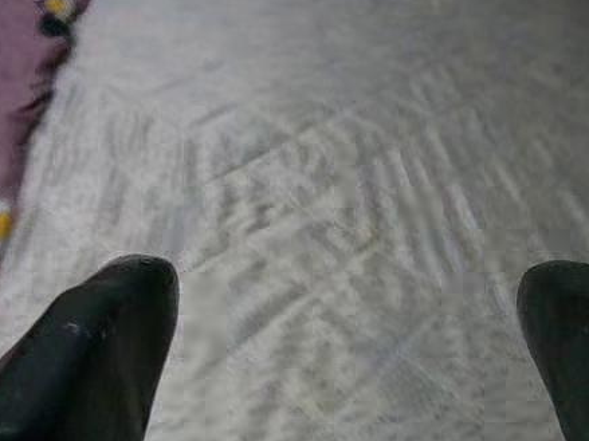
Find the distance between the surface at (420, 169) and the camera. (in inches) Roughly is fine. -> Roughly 27 in.
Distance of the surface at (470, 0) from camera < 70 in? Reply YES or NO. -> YES.
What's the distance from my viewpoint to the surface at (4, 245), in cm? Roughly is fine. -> Roughly 52 cm.
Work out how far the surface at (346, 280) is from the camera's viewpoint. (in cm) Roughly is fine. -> Roughly 53 cm.
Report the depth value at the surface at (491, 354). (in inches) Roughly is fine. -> Roughly 19 in.
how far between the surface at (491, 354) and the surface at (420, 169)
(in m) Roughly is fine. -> Roughly 0.27 m.
